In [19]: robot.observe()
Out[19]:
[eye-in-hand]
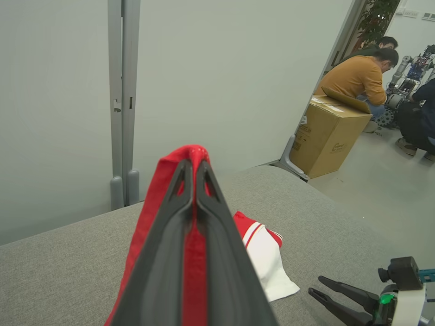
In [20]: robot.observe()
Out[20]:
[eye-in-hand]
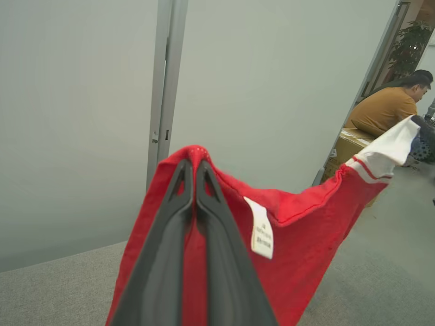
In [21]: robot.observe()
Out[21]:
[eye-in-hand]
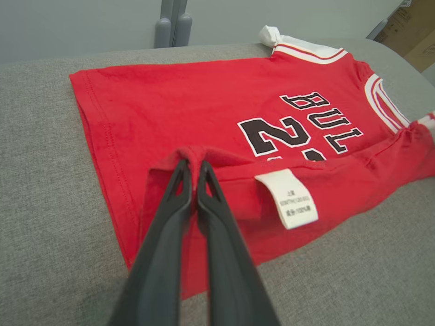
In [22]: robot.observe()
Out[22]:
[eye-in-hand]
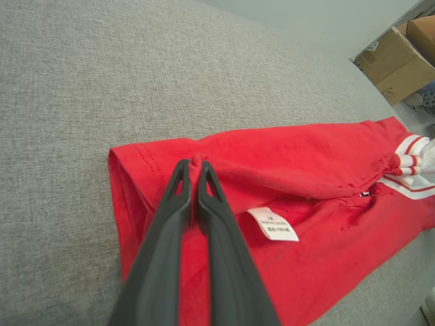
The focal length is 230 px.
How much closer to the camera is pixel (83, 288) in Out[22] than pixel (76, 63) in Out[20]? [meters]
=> 0.305
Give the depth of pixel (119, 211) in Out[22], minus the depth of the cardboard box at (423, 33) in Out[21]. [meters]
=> -0.728
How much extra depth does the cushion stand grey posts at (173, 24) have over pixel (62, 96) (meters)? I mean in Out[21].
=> 0.317
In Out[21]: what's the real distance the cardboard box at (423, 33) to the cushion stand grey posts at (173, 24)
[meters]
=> 0.911
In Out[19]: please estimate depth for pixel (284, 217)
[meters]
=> 0.525
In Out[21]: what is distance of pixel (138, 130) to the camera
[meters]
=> 0.190
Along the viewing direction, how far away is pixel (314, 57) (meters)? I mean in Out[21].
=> 0.330
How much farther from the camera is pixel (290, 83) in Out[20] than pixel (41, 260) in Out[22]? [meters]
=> 0.702
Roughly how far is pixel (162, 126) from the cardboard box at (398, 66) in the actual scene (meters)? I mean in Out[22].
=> 1.133
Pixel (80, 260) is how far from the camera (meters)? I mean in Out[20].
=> 0.370
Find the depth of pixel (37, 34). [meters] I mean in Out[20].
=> 0.343
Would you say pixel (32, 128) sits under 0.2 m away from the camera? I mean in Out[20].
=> No
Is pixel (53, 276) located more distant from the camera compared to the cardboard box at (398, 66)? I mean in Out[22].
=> No
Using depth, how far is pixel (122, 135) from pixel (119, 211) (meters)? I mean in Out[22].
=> 0.048
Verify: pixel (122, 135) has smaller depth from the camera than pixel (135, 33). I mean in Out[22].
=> Yes
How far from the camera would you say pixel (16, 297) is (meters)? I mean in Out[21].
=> 0.116
